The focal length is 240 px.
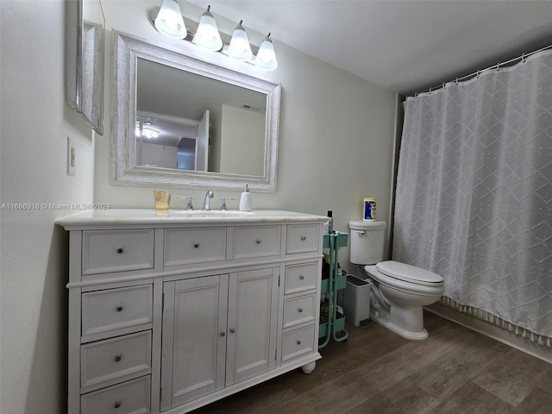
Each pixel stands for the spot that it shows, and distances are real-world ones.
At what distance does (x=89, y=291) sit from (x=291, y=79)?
1.77m

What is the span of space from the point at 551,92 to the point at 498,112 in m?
0.27

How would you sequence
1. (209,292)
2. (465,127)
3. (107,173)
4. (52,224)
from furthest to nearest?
1. (465,127)
2. (107,173)
3. (209,292)
4. (52,224)

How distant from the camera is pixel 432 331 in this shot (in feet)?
6.32

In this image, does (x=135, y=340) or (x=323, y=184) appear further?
(x=323, y=184)

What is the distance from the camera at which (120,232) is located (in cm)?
88

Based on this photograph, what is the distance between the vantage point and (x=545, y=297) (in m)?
1.54

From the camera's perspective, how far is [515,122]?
1672 millimetres

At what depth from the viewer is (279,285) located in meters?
1.27

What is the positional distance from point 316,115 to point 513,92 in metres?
1.37

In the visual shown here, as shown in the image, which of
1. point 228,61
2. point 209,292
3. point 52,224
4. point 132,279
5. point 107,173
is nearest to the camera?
point 52,224

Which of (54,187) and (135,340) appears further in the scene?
(135,340)

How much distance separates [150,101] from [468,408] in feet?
7.78

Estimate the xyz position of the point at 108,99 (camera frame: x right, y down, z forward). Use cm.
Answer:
(-87, -56, 124)

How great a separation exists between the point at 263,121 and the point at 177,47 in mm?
664

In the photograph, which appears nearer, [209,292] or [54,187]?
[54,187]

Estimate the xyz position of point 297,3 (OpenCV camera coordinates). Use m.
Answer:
(0.12, -1.19, 1.40)

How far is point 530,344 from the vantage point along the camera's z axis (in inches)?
65.6

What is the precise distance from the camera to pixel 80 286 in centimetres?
83

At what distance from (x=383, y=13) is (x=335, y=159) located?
1.00 meters

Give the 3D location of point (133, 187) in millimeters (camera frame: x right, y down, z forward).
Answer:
(-800, -109, 1337)

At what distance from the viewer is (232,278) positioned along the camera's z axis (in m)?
1.13

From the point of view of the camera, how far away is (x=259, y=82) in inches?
65.3
